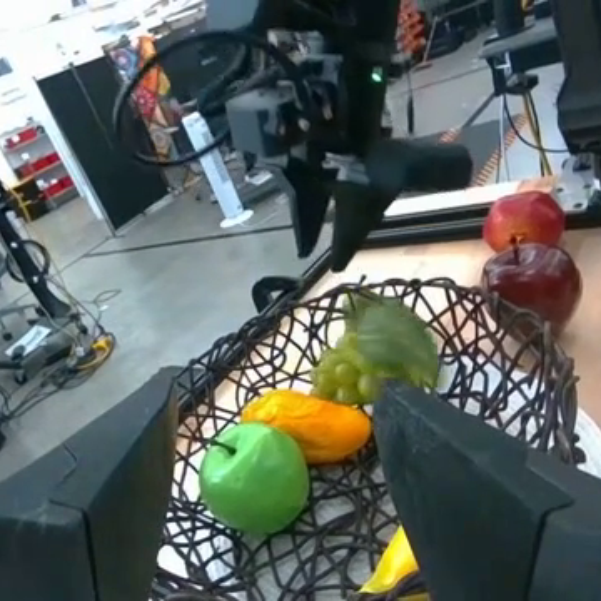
Question: How far do you reckon the red apple at <526, 216> is from the green apple at <254, 473>?
Answer: 16.2 in

Question: Can you estimate how wide the green apple at <254, 473> actually is?
Answer: 3.1 in

Question: Which one is farther, camera-wise: the red apple at <526, 216> or the green apple at <254, 473>?
Answer: The red apple

